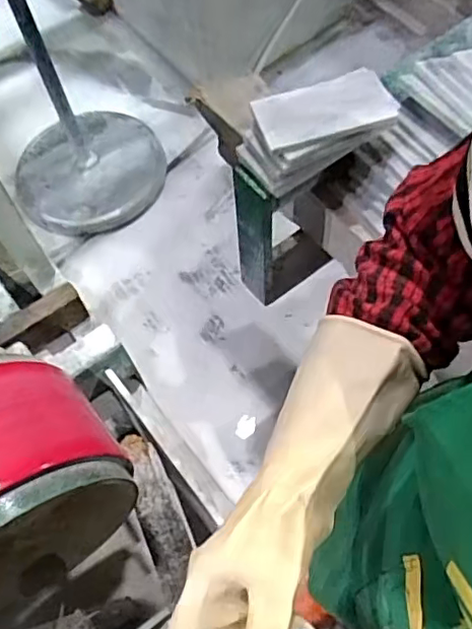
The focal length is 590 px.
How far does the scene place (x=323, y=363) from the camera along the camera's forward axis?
384 mm

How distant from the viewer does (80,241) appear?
5.232ft

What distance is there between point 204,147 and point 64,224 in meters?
0.431

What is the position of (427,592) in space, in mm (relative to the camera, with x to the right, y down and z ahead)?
(115, 167, 334)

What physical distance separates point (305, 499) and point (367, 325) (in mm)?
118

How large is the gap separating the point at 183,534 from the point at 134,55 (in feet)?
5.222

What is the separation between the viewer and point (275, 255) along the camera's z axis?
34.98 inches

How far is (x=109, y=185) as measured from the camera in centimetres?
159.2

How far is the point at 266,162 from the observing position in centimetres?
69.8

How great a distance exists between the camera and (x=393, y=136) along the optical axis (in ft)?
2.448

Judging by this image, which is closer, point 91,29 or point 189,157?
point 189,157

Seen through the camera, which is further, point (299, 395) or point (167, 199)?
point (167, 199)

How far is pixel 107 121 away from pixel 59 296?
3.083ft

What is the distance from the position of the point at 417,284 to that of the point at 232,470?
0.985 metres

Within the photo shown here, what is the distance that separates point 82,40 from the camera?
190.2cm

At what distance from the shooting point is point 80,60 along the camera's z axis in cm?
190.2

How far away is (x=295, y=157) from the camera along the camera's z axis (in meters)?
0.684

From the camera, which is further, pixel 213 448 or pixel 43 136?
pixel 43 136

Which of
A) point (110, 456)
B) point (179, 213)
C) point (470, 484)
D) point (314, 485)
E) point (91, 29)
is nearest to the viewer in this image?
point (470, 484)

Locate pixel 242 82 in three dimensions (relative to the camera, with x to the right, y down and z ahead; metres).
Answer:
(0.010, -0.325, 0.907)

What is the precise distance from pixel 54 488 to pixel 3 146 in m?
1.525

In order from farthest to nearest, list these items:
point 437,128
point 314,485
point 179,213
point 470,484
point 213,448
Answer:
point 179,213 → point 213,448 → point 437,128 → point 314,485 → point 470,484

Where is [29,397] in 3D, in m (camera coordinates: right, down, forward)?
(-0.216, 0.089, 0.623)
